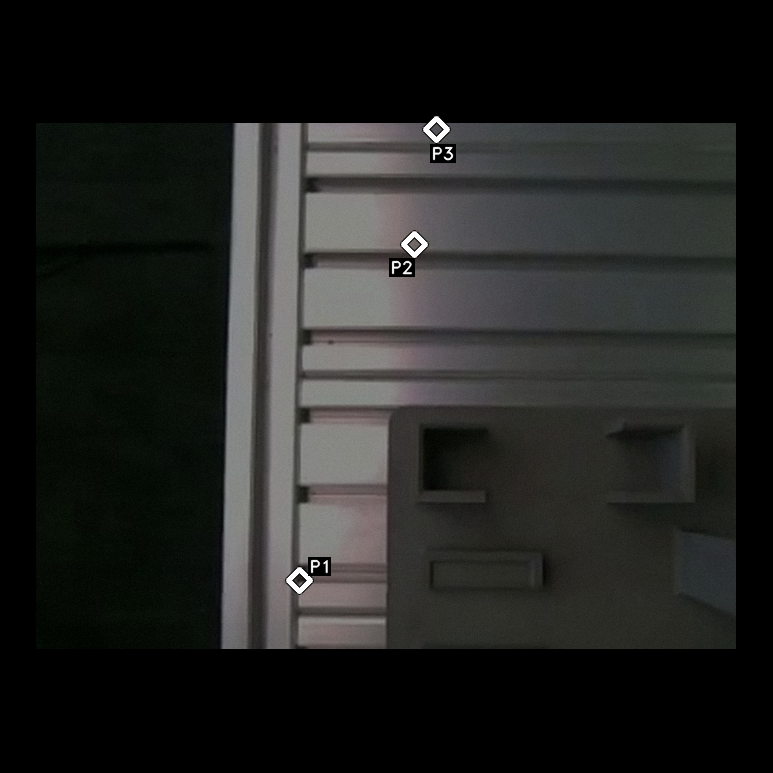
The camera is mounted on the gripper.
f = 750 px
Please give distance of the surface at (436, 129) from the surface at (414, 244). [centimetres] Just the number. 6.2
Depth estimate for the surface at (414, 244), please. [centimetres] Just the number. 39.1
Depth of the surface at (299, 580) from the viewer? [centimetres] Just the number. 37.7
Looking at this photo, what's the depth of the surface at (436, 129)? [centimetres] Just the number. 39.8
